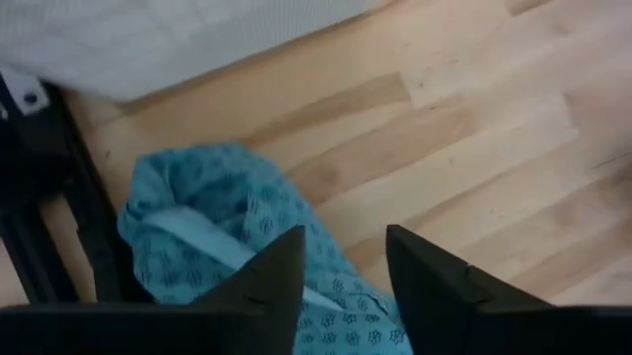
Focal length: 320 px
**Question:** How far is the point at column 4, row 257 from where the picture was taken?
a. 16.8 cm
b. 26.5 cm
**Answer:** b.

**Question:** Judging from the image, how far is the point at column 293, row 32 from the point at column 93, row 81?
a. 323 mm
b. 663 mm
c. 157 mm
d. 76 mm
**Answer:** c.

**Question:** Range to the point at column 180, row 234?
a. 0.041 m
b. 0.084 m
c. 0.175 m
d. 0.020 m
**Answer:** c.

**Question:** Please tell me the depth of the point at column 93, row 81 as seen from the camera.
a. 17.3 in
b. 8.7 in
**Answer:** b.

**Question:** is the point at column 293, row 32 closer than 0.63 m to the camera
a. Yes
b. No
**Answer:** a.

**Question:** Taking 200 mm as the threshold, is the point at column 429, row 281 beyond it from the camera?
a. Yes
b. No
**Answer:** b.

